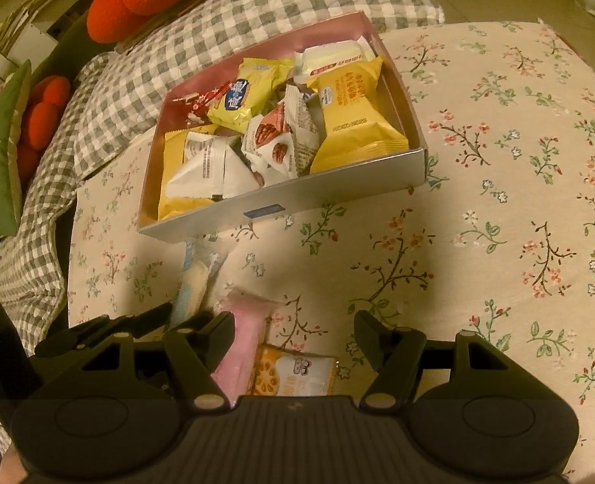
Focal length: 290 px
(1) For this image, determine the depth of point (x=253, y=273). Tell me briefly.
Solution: The depth of point (x=253, y=273) is 237 millimetres.
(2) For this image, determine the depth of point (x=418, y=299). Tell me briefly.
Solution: The depth of point (x=418, y=299) is 179 millimetres.
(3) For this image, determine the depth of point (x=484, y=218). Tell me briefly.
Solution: The depth of point (x=484, y=218) is 176 millimetres.
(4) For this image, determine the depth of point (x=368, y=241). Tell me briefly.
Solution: The depth of point (x=368, y=241) is 204 millimetres.
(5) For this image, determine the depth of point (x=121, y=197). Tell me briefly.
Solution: The depth of point (x=121, y=197) is 340 millimetres.
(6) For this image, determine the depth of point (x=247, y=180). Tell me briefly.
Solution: The depth of point (x=247, y=180) is 231 millimetres.
